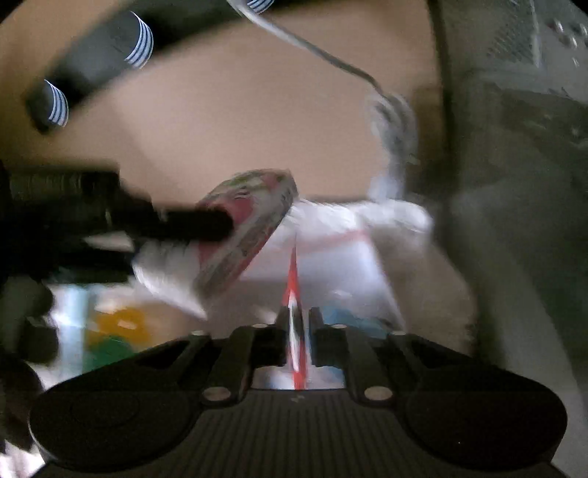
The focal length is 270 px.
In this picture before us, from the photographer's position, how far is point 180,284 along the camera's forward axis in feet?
0.389

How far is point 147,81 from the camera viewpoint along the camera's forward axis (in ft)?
0.743

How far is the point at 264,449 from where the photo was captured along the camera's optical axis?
0.040m

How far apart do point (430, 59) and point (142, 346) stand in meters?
0.432

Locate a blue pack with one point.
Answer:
(353,320)

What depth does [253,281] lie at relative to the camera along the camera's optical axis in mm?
284

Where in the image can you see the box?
(342, 257)

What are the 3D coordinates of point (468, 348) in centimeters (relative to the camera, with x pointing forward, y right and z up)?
(16.8, 12.9, -7.5)

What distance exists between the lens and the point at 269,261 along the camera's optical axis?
0.278 meters

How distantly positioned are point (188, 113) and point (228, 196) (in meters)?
0.177

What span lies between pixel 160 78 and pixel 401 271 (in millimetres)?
309

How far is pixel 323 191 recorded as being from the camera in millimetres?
311

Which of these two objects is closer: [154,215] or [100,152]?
[154,215]

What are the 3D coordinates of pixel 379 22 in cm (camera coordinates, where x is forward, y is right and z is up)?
(18.4, 7.7, 21.2)

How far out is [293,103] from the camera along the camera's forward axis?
0.814ft

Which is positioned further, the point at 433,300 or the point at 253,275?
the point at 253,275

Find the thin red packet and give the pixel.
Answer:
(294,294)

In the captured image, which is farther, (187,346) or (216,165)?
(216,165)

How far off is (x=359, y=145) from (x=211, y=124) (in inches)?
6.31

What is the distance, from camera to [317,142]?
0.903 feet
